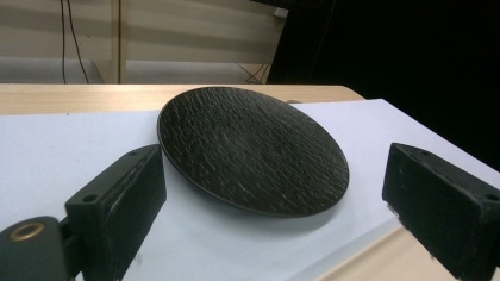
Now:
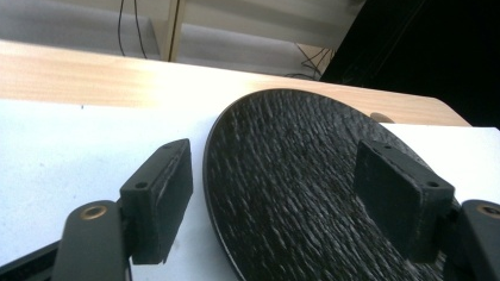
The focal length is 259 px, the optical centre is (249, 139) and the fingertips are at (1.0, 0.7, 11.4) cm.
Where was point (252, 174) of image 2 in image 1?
[191, 136]
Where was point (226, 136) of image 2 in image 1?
[171, 116]
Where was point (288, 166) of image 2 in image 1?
[217, 132]
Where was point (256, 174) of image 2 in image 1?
[194, 137]
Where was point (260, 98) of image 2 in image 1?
[192, 94]
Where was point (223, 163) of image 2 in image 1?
[170, 130]
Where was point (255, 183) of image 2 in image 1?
[194, 141]
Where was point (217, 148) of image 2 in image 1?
[165, 122]
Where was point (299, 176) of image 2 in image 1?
[225, 137]
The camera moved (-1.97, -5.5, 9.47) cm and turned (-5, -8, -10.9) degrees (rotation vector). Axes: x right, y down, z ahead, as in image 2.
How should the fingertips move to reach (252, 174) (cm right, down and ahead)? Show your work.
Same point in image 1: (191, 136)
Lens distortion: small
Corrected for the turn = (191, 136) rotated by (5, 8, 10.9) degrees = (231, 106)
Shift in y = 106 − 174 = -68 px
Pixels from centre = 106 − 139 = -33 px
Depth = (focal length × move down − pixels from centre × move ahead) / shift = (259 × (-5.5) − (-33) × 9.47) / (-68) = (-1424.5 − (-312.51)) / (-68) = -1111.99 / (-68) = 16.4 cm
Right of the camera = (x − centre x) × depth / focal length = (252 − 249) × 16.4 / 259 = 0.2 cm
Down from the camera = (y − centre y) × depth / focal length = (174 − 139) × 16.4 / 259 = 2.2 cm
Offset = (right, down, depth) − fingertips = (0.2, 2.2, 16.4) − (1.0, 0.7, 11.4) = (-0.8, 1.5, 5.0) cm
Would closing now pinch that exact spot? no
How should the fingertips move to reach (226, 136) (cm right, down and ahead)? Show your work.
Same point in image 1: (171, 116)
Lens distortion: small
Corrected for the turn = (171, 116) rotated by (5, 8, 10.9) degrees = (216, 83)
Shift in y = 83 − 136 = -53 px
Pixels from centre = 83 − 139 = -56 px
Depth = (focal length × move down − pixels from centre × move ahead) / shift = (259 × (-5.5) − (-56) × 9.47) / (-53) = (-1424.5 − (-530.32)) / (-53) = -894.18 / (-53) = 16.9 cm
Right of the camera = (x − centre x) × depth / focal length = (226 − 249) × 16.9 / 259 = -1.5 cm
Down from the camera = (y − centre y) × depth / focal length = (136 − 139) × 16.9 / 259 = -0.2 cm
Offset = (right, down, depth) − fingertips = (-1.5, -0.2, 16.9) − (1.0, 0.7, 11.4) = (-2.5, -0.9, 5.5) cm
Would closing now pinch that exact spot? no
